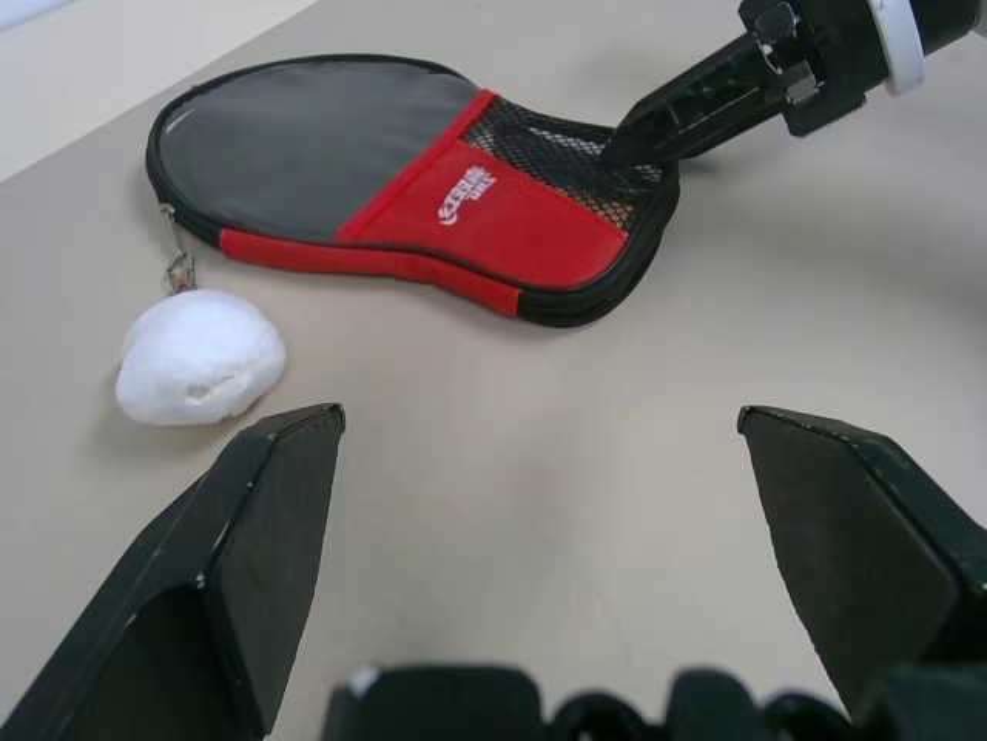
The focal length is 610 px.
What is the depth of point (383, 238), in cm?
26.2
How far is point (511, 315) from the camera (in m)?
0.252
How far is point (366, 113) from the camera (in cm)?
33.1
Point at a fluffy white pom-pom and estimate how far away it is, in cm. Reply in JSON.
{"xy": [204, 354], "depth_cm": 20.2}
